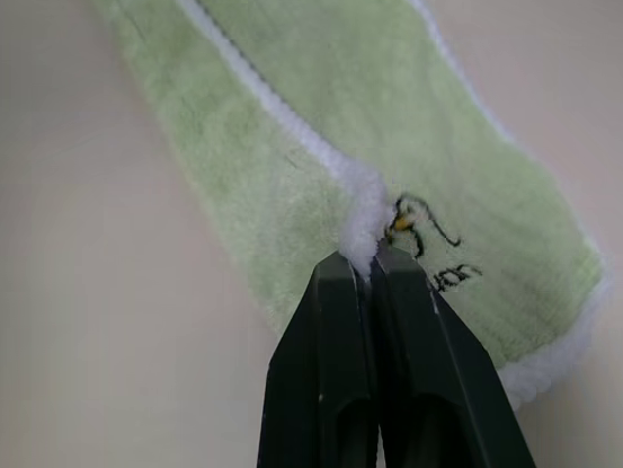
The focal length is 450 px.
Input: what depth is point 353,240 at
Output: Approximately 9.0 cm
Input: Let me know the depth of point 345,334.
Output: Approximately 6.5 cm
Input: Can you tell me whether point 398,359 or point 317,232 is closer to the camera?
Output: Point 398,359
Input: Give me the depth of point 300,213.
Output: Approximately 11.4 cm
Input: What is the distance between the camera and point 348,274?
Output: Approximately 7.7 cm
